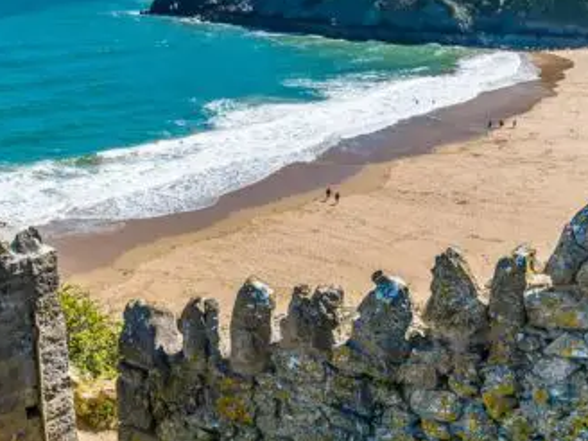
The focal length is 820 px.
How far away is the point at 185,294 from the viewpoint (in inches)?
937

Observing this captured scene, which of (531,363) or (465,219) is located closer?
(531,363)

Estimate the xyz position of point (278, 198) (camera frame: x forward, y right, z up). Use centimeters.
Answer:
(3284, -63, 89)

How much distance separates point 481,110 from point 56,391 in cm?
4206

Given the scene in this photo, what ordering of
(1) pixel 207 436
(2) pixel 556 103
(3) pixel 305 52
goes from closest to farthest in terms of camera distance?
(1) pixel 207 436 → (2) pixel 556 103 → (3) pixel 305 52

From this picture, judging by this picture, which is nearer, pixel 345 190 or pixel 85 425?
pixel 85 425

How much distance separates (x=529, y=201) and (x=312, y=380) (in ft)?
92.1

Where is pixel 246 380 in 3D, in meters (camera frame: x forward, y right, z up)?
(5.81, -0.34, -1.13)

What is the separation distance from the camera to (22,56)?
232 feet

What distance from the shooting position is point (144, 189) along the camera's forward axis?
33.7 meters

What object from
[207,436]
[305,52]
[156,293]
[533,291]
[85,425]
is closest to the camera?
[533,291]

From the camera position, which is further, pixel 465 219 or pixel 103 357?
pixel 465 219

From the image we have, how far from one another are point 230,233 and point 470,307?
2408cm

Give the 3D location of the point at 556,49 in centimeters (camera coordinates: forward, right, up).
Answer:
(7787, 2367, 1555)

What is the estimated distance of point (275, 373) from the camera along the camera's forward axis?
565cm

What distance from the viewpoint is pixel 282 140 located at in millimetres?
42112

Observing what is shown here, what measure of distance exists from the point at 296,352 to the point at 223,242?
22.4 m

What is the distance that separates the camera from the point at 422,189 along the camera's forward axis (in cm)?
3394

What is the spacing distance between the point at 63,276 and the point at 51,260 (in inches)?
614

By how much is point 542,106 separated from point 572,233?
47660mm

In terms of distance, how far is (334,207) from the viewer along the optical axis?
3150cm

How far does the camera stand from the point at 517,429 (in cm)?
483

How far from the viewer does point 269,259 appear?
86.7ft
